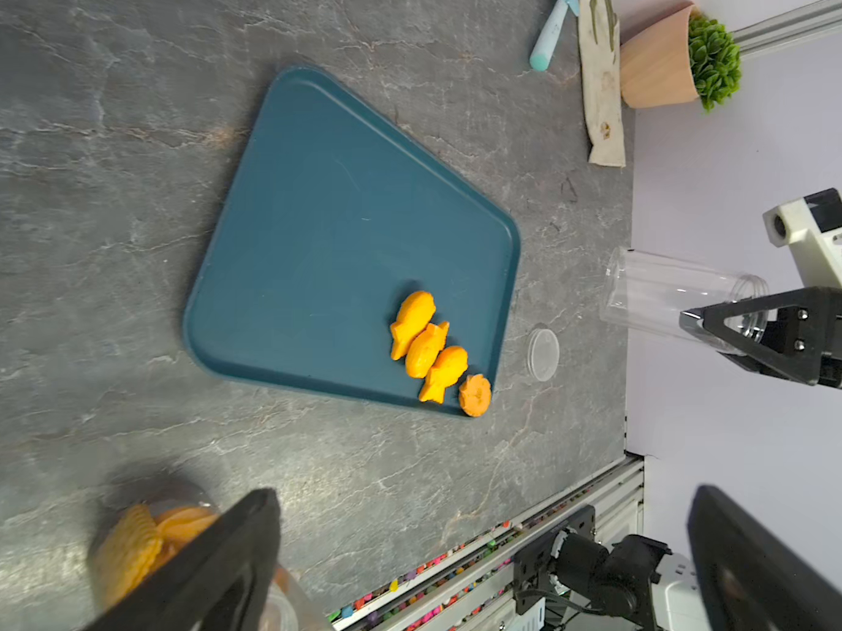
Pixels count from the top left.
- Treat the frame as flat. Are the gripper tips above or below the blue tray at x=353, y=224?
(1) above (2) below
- 2
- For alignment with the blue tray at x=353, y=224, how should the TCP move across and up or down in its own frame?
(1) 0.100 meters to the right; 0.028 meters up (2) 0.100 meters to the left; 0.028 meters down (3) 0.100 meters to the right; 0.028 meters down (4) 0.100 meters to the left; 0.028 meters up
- 2
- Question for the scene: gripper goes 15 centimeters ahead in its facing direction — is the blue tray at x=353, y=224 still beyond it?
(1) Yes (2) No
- 1
